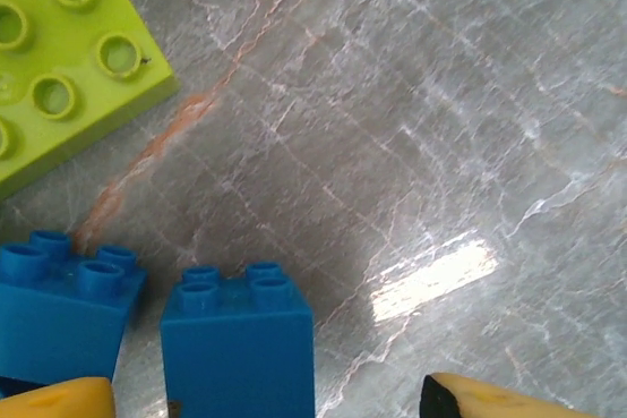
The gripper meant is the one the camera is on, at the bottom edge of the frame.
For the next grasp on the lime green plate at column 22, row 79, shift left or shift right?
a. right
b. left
b. left
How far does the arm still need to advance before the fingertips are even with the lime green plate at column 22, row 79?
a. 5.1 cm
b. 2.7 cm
b. 2.7 cm
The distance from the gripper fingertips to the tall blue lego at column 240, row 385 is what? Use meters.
0.006 m
